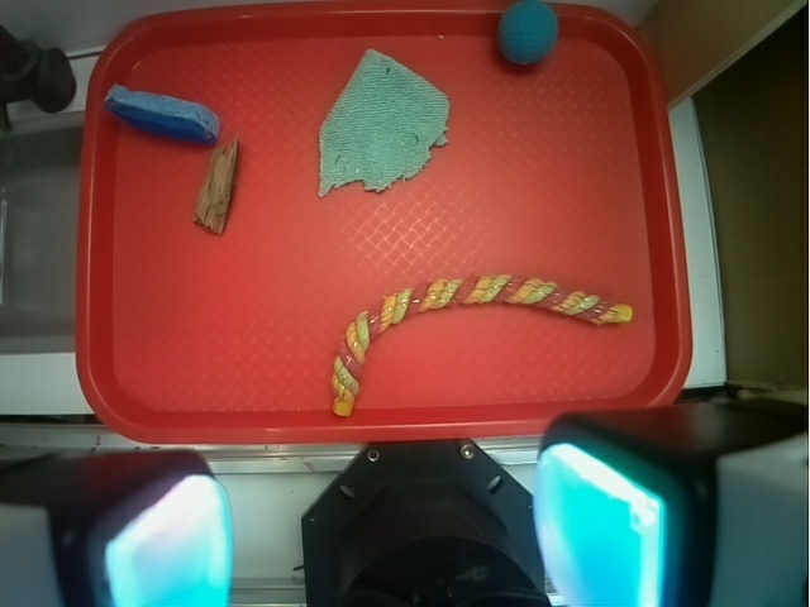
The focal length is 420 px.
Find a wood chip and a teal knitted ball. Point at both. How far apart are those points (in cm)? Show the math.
Wood chip: pixel (220, 185), depth ~ 27.2 cm
Teal knitted ball: pixel (528, 33), depth ~ 26.4 cm
Gap in the image plane ~ 22.7 cm
Depth gap = 27.2 - 26.4 = 0.8 cm
Straight-line distance = sqrt(gap in the image plane**2 + depth gap**2) = sqrt(22.7**2 + 0.8**2) = 22.7 cm
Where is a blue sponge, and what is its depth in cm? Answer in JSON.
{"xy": [161, 113], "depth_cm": 26.0}
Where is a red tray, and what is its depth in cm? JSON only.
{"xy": [252, 367], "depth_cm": 27.2}
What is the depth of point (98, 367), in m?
0.26
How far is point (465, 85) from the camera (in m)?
0.29
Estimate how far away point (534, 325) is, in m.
0.28
